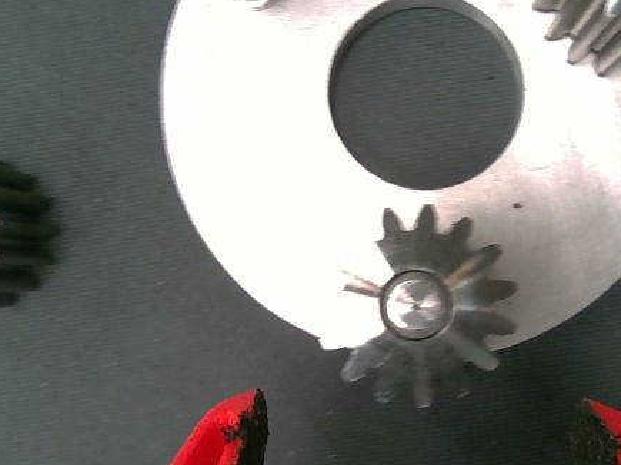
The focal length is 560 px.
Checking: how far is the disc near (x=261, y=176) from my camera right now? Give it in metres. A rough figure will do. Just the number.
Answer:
0.15
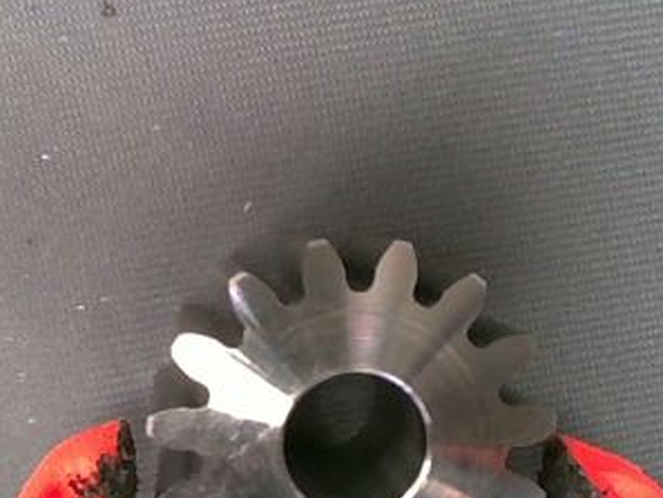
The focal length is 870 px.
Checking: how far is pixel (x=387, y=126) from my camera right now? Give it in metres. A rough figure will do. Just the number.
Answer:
0.11
